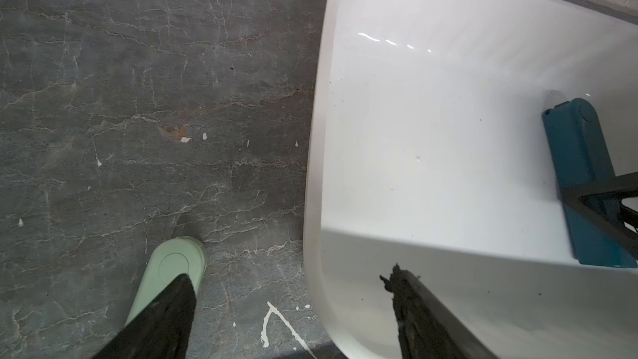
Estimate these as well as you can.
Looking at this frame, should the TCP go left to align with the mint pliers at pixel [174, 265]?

Yes.

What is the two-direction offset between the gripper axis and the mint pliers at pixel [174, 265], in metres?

It's 0.070 metres left and 0.037 metres down.

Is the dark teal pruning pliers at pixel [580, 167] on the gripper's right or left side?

My answer: right.

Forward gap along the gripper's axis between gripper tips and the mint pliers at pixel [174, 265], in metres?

0.042 metres forward.

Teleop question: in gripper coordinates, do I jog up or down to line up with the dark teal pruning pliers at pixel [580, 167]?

Move the gripper down.

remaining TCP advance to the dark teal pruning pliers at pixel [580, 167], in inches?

5.2 inches from the fingertips.

